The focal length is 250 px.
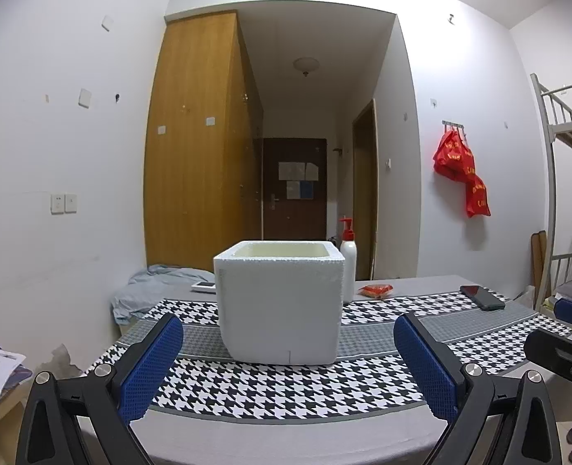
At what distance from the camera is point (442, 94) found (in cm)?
136.8

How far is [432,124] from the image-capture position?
139.7 centimetres

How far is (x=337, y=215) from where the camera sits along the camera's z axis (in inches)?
157.38

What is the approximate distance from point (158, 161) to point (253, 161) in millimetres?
1625

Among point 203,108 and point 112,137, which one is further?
point 203,108

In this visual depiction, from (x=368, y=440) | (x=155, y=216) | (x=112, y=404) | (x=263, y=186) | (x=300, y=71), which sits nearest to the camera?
(x=112, y=404)

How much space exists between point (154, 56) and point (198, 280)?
1.678 m

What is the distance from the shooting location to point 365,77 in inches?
91.91

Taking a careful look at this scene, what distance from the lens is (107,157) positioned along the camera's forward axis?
111.1 centimetres

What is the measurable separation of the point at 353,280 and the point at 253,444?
1.451 ft

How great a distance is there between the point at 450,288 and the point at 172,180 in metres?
1.630

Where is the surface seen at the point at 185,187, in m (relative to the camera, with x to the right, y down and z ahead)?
(-0.654, -0.297, 1.554)

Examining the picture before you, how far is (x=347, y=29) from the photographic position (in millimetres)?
1696

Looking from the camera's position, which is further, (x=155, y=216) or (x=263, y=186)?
(x=263, y=186)

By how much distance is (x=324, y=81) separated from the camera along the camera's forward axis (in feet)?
9.363

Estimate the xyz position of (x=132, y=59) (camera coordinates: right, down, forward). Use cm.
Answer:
(-98.7, -112.6, 112.3)

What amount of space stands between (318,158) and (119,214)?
3.323 m

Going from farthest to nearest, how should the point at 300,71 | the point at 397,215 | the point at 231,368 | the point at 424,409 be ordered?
the point at 300,71 > the point at 397,215 > the point at 231,368 > the point at 424,409

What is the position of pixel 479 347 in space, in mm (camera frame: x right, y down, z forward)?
(337, 197, 312)

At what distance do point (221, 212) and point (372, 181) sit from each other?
6.137ft

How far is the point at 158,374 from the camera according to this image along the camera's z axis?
3.06 inches

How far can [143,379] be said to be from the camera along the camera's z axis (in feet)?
0.221

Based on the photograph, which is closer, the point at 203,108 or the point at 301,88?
the point at 203,108
